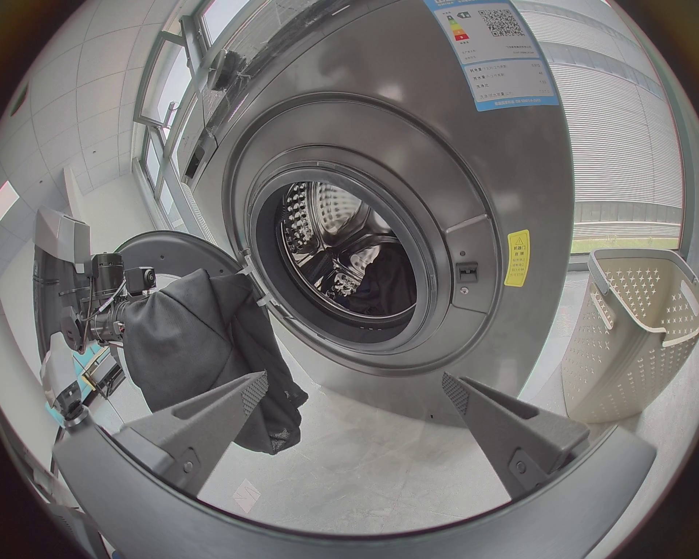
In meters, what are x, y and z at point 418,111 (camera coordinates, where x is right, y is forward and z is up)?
(0.052, 0.111, 0.129)

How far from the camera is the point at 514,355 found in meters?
0.18

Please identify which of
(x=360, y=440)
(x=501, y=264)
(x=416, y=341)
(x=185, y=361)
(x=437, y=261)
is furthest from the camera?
(x=360, y=440)

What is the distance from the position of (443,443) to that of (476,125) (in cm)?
60.7

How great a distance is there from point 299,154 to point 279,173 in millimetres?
40

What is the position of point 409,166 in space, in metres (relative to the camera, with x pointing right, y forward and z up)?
(0.051, 0.144, 0.098)

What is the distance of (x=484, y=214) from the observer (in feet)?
0.43

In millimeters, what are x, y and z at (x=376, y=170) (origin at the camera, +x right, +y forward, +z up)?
(25, 162, 103)

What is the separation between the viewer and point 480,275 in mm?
165

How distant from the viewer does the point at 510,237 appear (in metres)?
0.13

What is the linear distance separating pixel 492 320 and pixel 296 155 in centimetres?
28.9

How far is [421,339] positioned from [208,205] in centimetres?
47.4

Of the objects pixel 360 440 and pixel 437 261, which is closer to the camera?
pixel 437 261

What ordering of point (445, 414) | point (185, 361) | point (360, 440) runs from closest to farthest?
point (185, 361)
point (445, 414)
point (360, 440)

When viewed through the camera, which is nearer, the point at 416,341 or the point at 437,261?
the point at 437,261

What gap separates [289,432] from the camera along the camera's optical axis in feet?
0.61

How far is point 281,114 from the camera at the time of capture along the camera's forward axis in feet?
0.52

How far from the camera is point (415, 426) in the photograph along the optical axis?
423 mm

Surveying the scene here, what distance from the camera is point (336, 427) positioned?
1.627 ft

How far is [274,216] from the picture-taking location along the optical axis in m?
0.31

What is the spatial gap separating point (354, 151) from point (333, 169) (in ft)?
0.09

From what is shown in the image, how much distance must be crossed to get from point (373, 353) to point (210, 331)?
280 mm
